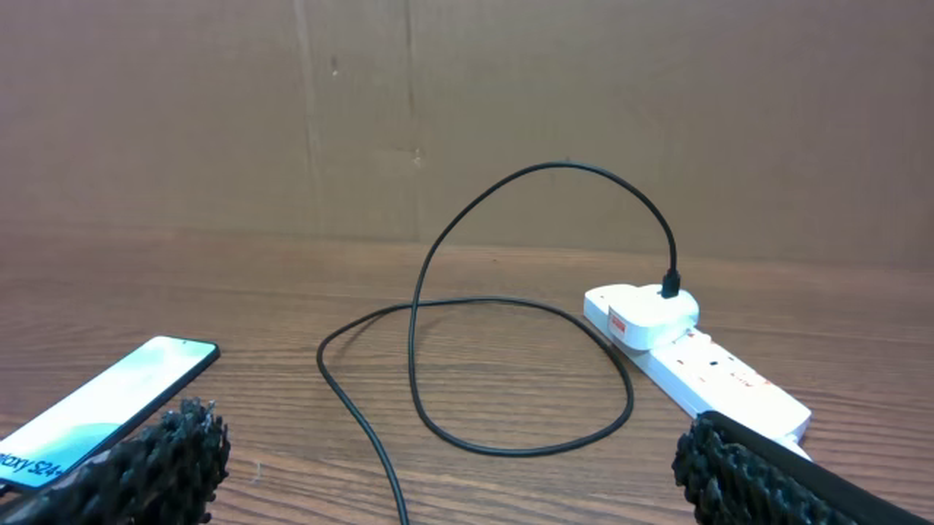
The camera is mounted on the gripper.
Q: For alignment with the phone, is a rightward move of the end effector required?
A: no
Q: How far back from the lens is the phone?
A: The camera depth at the phone is 35.8 centimetres.
